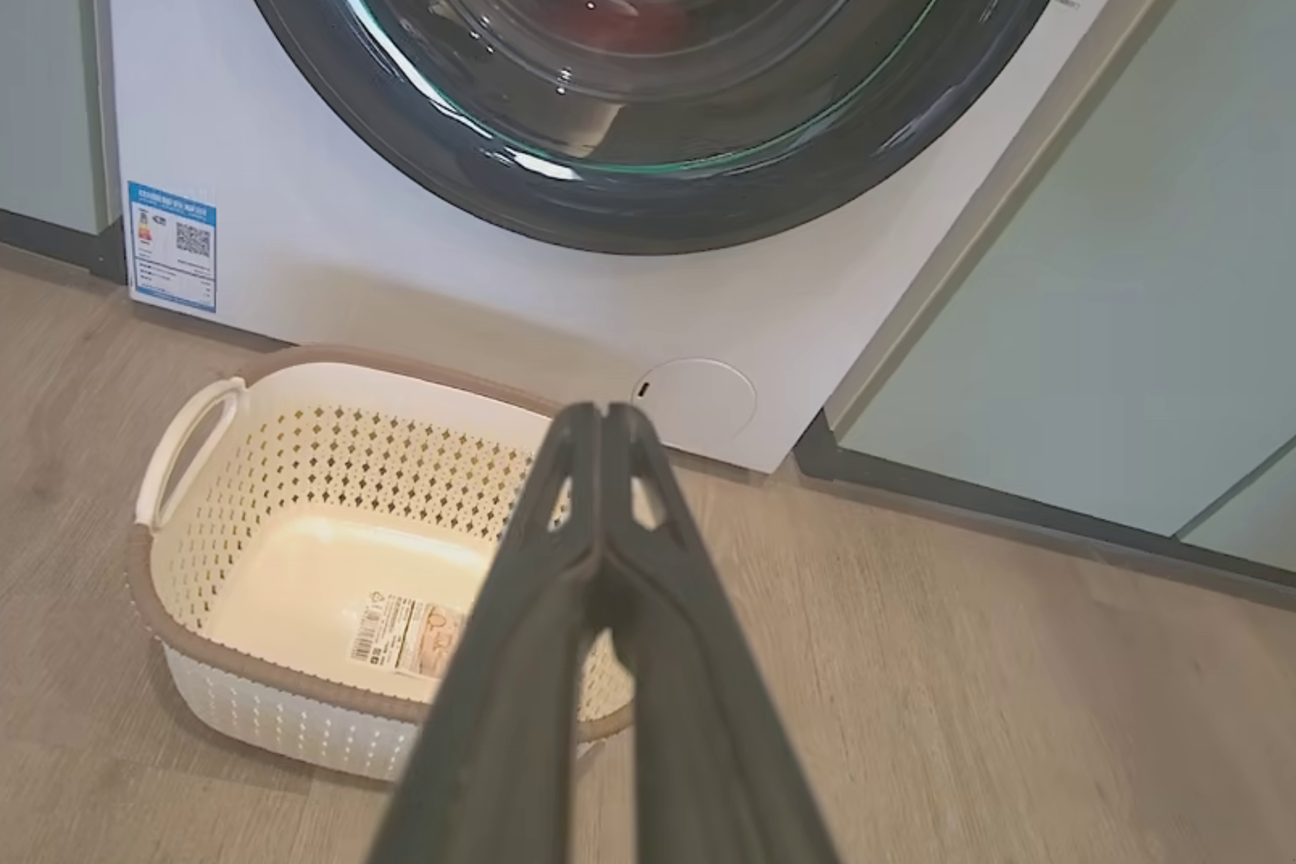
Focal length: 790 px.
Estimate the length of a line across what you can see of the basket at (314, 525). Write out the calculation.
Actual size ≈ 24.0 cm
Endpoints: (229, 734), (383, 358)
Size in pixels = √((383 − 229)² + (734 − 358)²) = 406 px
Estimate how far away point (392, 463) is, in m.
0.59
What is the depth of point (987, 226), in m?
0.59
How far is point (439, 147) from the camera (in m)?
0.53
